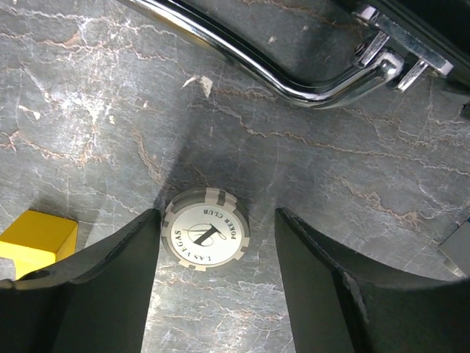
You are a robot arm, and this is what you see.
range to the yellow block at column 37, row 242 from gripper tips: 3 inches.
